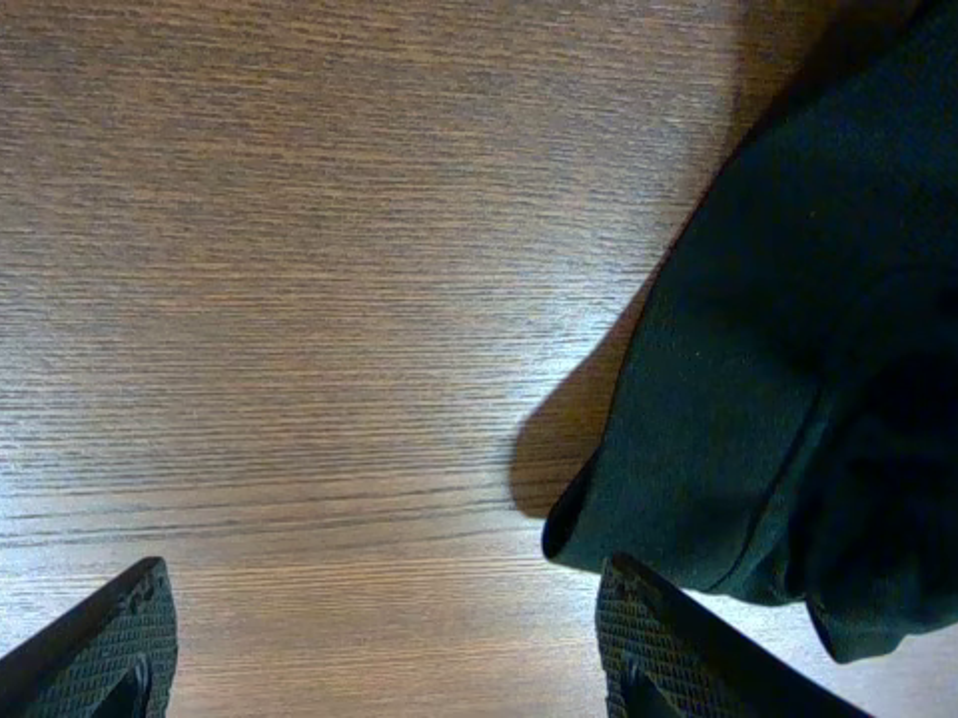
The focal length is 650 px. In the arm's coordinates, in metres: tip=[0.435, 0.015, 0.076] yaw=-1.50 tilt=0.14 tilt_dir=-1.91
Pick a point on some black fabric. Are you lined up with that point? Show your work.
Black fabric: at (803, 475)
Going straight down, the gripper lands at: (346, 330)
Offset right in the image ~ 0.148 m
Offset up in the image ~ -0.060 m
Image right, in the arm's axes = (cos(yaw), sin(yaw)) = (cos(-1.50), sin(-1.50)) = (0.071, -0.997)
Image up, in the arm's axes = (-sin(yaw), cos(yaw)) = (0.997, 0.071)
Move = offset right * image right + offset up * image up = 0.148 * (0.071, -0.997) + (-0.060) * (0.997, 0.071) = (-0.049, -0.152) m
Target = tip + move = (0.435, 0.015) + (-0.049, -0.152) = (0.386, -0.137) m
Distance to move = sqrt((-0.049)**2 + (-0.152)**2) = 0.160 m
Lined up (within 0.02 m)? 0.160 >= 0.02, so no
